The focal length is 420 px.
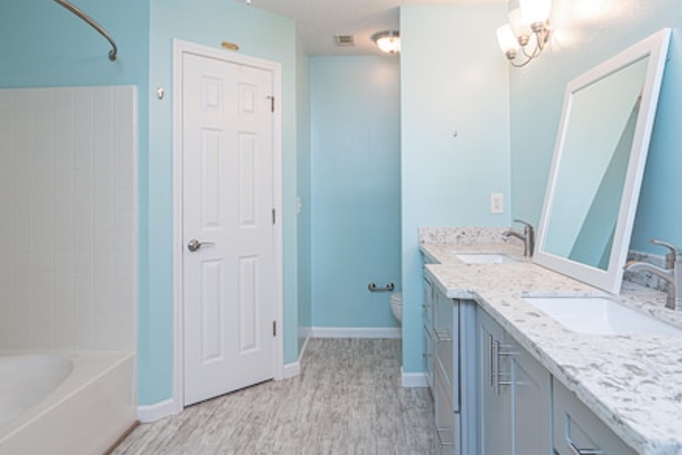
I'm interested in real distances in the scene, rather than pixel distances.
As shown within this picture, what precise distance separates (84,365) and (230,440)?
0.83 metres

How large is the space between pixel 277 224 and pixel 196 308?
2.38 ft

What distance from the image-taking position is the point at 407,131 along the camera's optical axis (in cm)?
264

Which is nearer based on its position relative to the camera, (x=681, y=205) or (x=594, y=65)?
(x=681, y=205)

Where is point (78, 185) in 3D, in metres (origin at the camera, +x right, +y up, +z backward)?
(-1.46, 0.24, -2.31)

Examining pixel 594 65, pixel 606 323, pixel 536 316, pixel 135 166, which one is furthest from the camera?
pixel 135 166

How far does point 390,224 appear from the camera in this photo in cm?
369

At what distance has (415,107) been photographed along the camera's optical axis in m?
2.62

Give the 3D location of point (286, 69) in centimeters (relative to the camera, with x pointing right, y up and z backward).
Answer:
(-38, 111, -281)

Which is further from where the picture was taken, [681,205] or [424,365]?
[424,365]

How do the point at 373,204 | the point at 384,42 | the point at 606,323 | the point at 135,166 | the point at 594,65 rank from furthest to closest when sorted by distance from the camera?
the point at 373,204, the point at 384,42, the point at 135,166, the point at 594,65, the point at 606,323

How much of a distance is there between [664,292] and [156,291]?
7.51 ft

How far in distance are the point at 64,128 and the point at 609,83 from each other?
8.71 ft

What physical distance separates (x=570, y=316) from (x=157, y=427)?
6.84 ft

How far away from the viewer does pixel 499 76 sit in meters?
2.60

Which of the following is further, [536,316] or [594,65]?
[594,65]

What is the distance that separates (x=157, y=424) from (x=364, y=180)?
2327mm

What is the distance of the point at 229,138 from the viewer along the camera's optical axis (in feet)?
8.42

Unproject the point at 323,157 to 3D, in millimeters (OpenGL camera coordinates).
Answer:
(-151, 635, -3667)

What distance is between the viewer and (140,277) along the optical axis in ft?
7.64

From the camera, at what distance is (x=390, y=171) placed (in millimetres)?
3663

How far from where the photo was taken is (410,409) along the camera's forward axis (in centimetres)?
245

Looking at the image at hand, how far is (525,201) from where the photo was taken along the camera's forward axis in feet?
7.91
